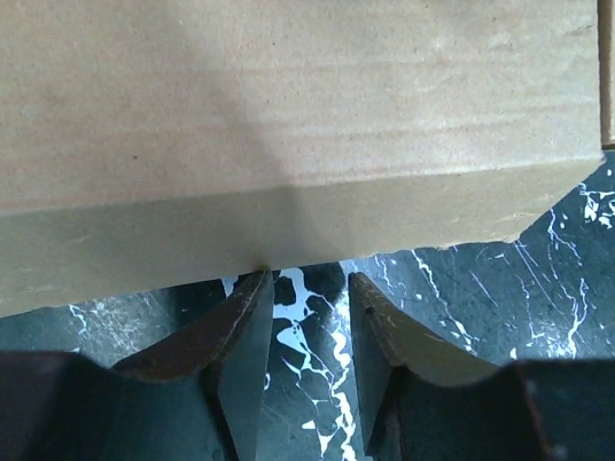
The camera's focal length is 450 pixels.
Operator: Which is closer to the camera if you compare the surface at (160, 315) and the surface at (38, 193)?
Robot: the surface at (38, 193)
Operator: Does the surface at (240, 368) fall at a range of less than 17 cm from the camera?
Robot: yes
Operator: Estimate the real-world distance between the surface at (240, 368) and the surface at (160, 315). [cm]
Robot: about 5.6 cm
